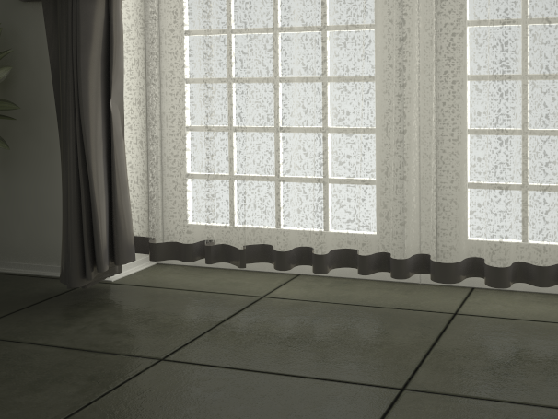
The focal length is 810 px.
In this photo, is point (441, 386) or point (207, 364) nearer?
point (441, 386)

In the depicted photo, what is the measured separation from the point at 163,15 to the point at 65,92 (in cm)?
38

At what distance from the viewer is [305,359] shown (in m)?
1.96

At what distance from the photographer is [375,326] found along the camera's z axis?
2200 millimetres

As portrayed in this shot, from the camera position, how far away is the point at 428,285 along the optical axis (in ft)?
8.53

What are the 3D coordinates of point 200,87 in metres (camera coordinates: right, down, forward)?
(-0.25, -0.38, 2.53)

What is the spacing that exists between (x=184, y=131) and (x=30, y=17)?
74cm

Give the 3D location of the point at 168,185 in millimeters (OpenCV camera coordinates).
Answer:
(-344, -77, 2578)

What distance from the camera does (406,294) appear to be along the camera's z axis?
2.51 meters

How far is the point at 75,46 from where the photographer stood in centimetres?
232

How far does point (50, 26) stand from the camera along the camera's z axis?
8.37 ft

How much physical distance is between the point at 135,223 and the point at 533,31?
1.39 meters

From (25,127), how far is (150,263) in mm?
647

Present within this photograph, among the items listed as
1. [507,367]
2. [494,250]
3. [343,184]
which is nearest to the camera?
[507,367]

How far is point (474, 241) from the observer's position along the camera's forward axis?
228 centimetres

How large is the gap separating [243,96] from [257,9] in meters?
0.26

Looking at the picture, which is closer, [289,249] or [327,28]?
[327,28]

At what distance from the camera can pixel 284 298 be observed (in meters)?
2.49

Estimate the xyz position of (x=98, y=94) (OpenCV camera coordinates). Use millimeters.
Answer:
(-521, -334, 2365)

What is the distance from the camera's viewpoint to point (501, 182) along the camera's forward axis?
83.6 inches

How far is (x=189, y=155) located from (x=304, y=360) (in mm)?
840

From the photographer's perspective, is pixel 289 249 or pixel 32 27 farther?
pixel 32 27

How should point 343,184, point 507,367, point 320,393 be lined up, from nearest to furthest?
1. point 320,393
2. point 507,367
3. point 343,184
